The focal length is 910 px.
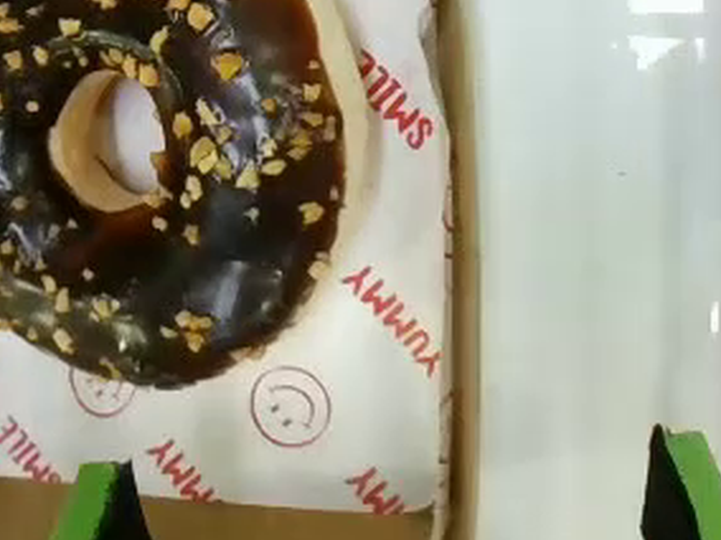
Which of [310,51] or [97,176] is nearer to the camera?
[310,51]

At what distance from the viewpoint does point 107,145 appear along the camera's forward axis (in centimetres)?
17.6

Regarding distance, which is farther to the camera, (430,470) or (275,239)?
(430,470)

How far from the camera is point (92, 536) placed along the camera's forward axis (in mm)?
116

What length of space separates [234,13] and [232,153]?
2.2 cm

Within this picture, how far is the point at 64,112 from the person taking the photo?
158 mm

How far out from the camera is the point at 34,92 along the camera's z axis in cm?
15.1

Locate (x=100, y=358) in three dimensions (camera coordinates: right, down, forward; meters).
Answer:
(-0.047, 0.016, 0.161)

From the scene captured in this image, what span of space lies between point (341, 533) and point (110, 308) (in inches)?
2.80

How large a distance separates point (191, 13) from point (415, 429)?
0.097 m

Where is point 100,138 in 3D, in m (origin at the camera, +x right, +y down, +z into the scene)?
(-0.051, -0.026, 0.175)

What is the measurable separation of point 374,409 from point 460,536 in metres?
0.033

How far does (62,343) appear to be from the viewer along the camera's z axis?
0.527ft

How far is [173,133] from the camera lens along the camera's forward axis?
0.141m

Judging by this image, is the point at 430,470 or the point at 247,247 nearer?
the point at 247,247

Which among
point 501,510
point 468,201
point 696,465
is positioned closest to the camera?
point 696,465

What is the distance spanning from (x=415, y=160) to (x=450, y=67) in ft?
0.079

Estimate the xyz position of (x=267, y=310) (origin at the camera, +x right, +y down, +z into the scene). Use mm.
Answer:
(-15, 7, 152)

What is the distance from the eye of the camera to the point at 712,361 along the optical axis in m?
0.168

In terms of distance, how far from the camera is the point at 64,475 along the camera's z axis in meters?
0.206

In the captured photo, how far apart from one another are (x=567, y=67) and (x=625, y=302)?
1.82 inches

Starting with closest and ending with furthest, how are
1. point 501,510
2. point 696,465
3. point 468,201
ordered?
point 696,465, point 468,201, point 501,510

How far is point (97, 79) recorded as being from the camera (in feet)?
0.529
